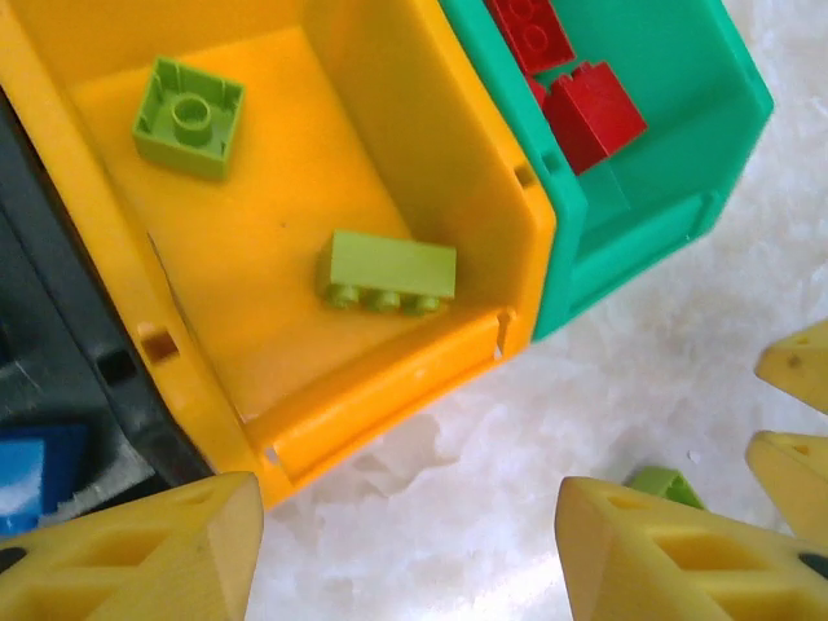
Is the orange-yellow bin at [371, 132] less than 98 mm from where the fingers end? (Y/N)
N
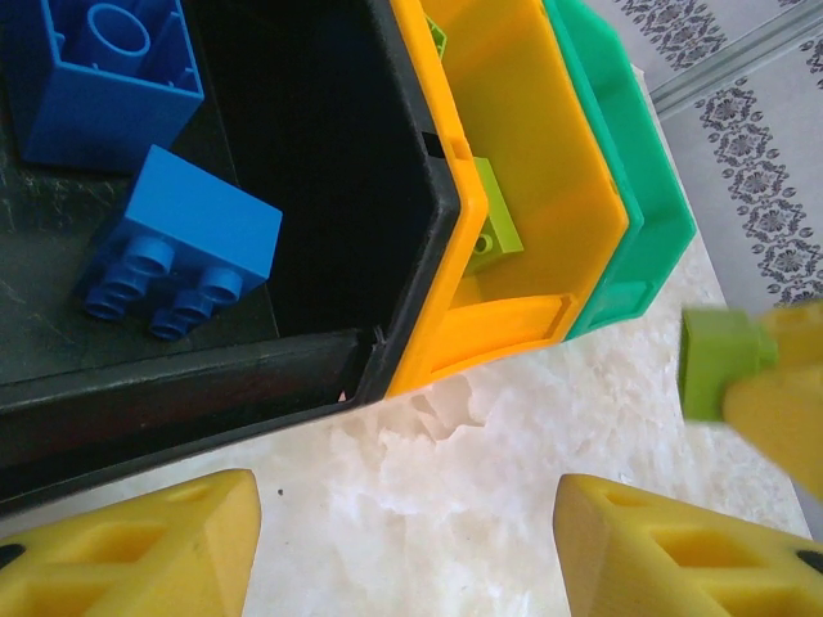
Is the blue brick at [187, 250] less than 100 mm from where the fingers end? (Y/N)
Y
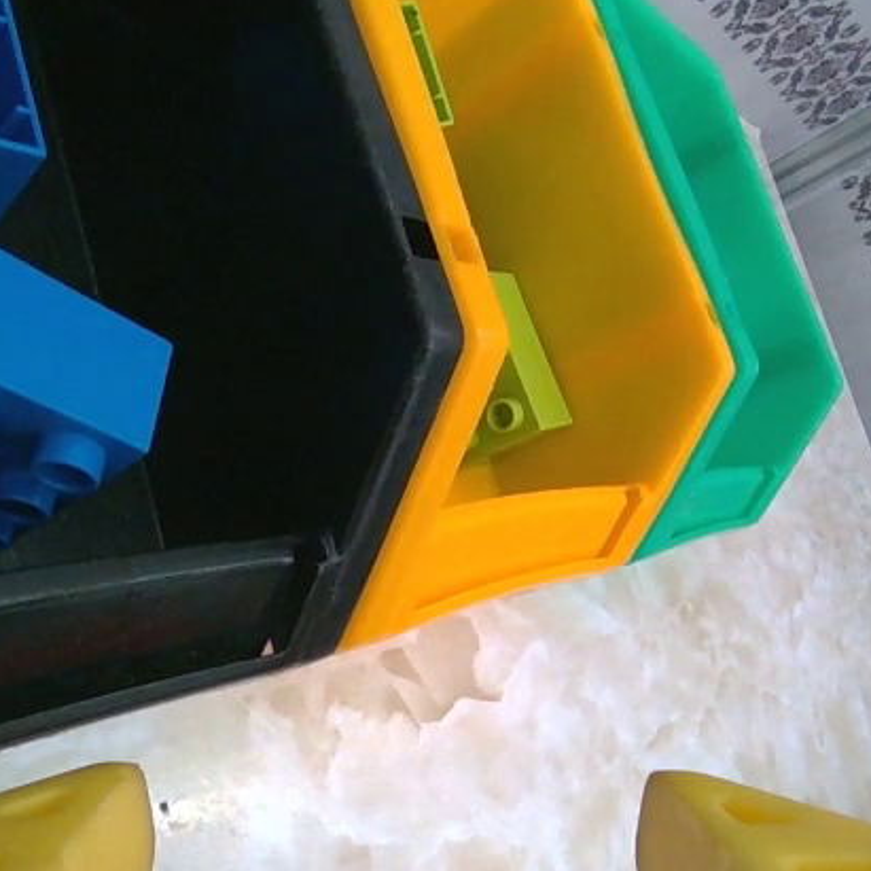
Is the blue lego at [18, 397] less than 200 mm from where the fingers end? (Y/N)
Y
